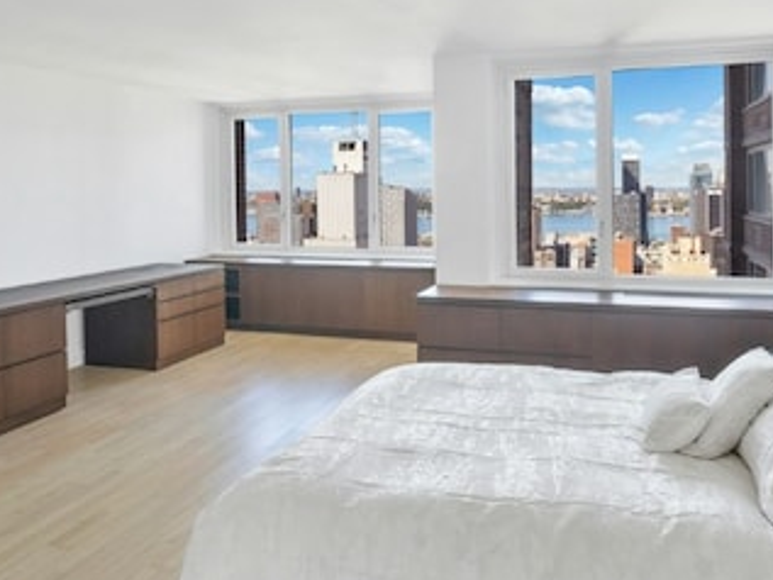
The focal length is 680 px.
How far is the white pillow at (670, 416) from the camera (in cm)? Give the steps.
Opposite edges: (674, 373), (674, 453)
Physical span ≈ 26.9 cm
Span in pixels = 453 − 373 = 80 px
Distance = focal length × physical span ÷ span in pixels = 680 × 26.9 ÷ 80 = 228.7 cm
